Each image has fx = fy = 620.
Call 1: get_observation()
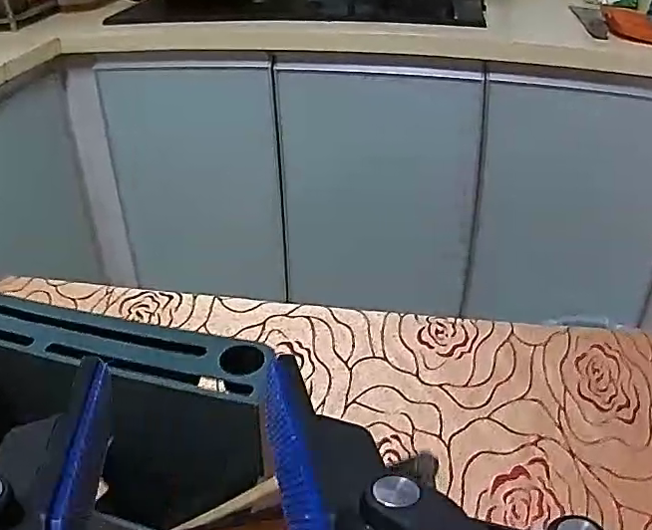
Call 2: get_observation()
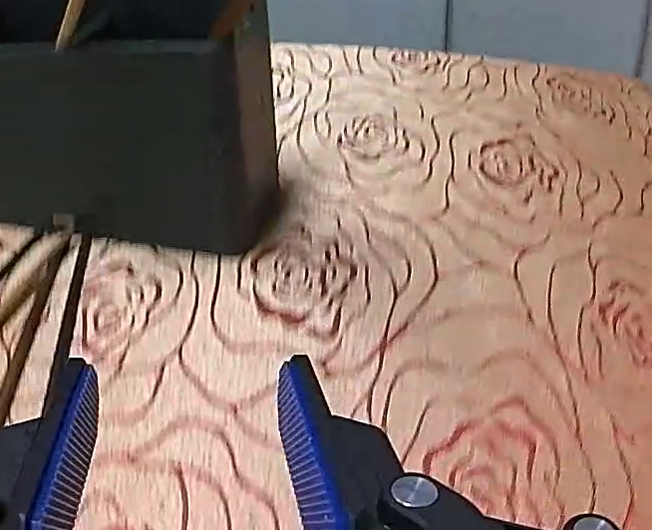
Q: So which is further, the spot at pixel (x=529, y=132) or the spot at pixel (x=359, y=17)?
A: The spot at pixel (x=359, y=17)
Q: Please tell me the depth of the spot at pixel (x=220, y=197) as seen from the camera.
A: Roughly 28.8 cm
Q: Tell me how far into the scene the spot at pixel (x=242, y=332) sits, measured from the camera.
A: Roughly 27.3 cm
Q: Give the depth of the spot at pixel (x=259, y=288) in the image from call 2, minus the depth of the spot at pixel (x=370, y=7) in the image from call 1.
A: -78.5 cm
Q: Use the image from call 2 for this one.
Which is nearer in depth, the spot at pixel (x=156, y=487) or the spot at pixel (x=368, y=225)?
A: The spot at pixel (x=156, y=487)
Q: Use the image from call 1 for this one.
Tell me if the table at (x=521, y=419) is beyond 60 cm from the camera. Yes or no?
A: No
